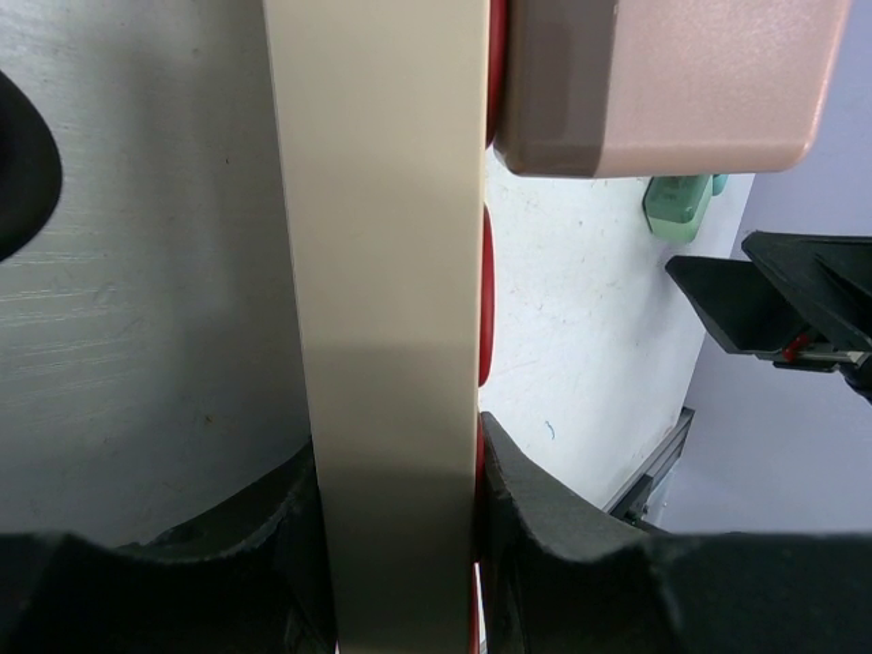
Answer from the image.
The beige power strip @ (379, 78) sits 3.9 in from the gripper's fingertips.
